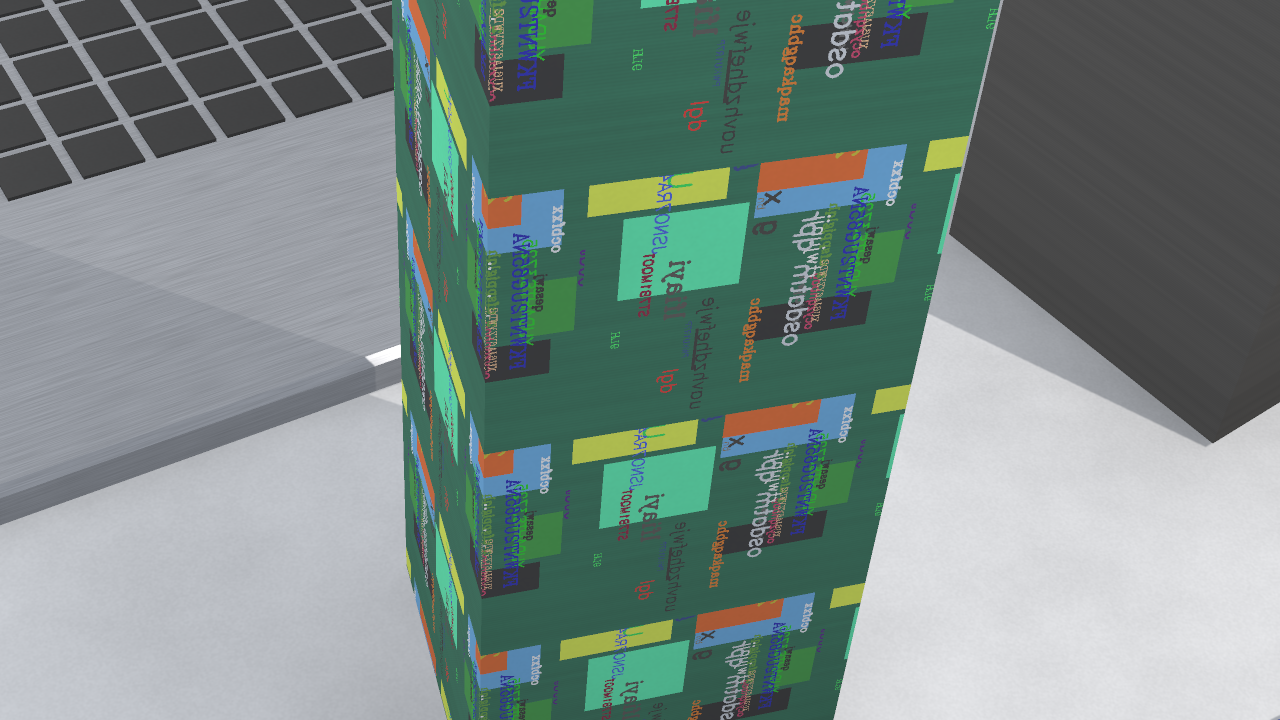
In the comparison between the point at 670,166 and the point at 943,266, the closer to the camera is the point at 670,166.
Between the point at 367,416 and the point at 857,463, the one that lies farther from the camera is the point at 367,416.
The segment joining the point at 576,223 and the point at 857,463 has a length of 8.0cm.
The camera sees the point at 845,476 at a depth of 32.4cm.
The point at 988,115 lies at roughly 47.6cm from the camera.
In camera coordinates, the point at 576,223 has a depth of 26.8cm.
The distance from the point at 367,416 to the point at 845,476 is 15.7cm.
